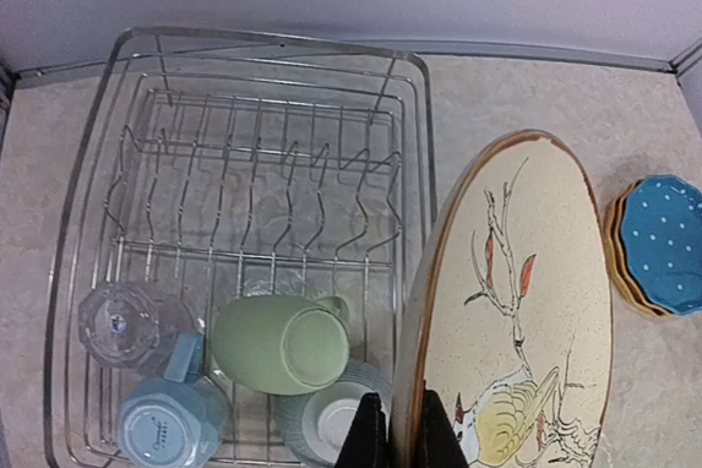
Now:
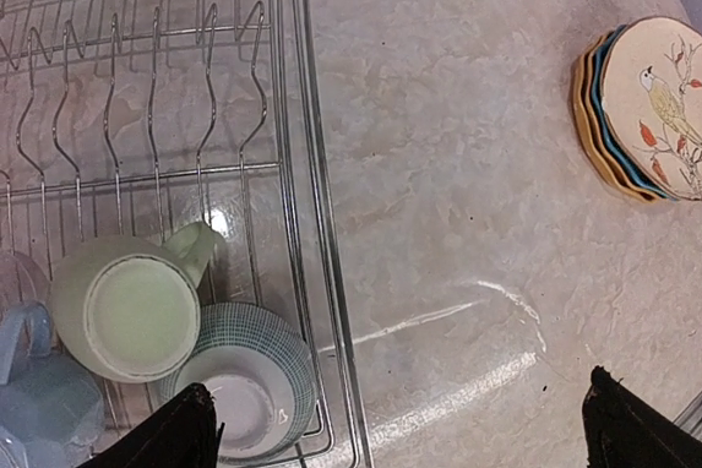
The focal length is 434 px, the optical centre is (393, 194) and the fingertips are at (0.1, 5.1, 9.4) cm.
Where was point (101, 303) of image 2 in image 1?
[294, 334]
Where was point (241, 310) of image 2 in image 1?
[356, 362]
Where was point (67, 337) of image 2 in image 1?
[247, 356]
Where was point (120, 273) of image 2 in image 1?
[308, 318]
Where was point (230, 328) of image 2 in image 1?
[352, 372]
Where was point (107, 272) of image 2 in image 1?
[300, 315]
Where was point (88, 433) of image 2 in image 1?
[219, 436]
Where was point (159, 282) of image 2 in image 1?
[329, 327]
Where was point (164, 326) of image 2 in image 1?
[328, 356]
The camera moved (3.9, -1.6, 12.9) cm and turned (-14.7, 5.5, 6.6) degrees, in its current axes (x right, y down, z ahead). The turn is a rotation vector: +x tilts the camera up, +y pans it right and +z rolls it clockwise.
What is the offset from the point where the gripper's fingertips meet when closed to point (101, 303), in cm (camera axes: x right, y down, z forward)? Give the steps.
Match in image 1: (294, 334)
Lens distortion: too large to triangulate
Depth ≈ 15.1 cm
Right of the camera ≈ -12.4 cm
Down from the camera ≈ 4.6 cm
From the fingertips = (right, down, depth) − fingertips = (-12.4, 4.6, 15.1) − (0.1, 5.1, 9.4) = (-12.5, -0.5, 5.7) cm
Between the fingers? no
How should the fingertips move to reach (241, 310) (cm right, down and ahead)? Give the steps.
Match in image 1: (356, 362)
Lens distortion: too large to triangulate
Depth ≈ 25.2 cm
Right of the camera ≈ -9.4 cm
Down from the camera ≈ 7.2 cm
From the fingertips = (right, down, depth) − fingertips = (-9.4, 7.2, 25.2) − (0.1, 5.1, 9.4) = (-9.5, 2.1, 15.8) cm
Between the fingers? no
